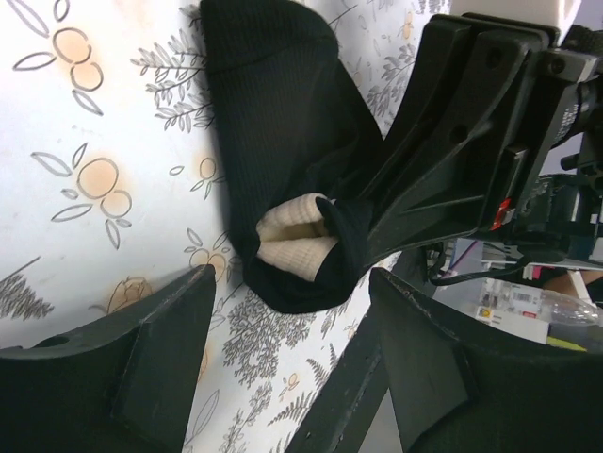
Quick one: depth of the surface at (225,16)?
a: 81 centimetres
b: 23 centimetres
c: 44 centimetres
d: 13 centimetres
d

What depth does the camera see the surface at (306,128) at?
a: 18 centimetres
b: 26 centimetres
a

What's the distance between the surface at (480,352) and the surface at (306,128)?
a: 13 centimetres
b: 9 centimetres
a

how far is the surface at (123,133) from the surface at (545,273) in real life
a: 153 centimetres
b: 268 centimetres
a

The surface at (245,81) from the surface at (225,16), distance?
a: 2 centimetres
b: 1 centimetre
a

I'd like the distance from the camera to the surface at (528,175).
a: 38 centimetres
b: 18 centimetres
b

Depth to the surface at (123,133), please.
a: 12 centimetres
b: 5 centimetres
a

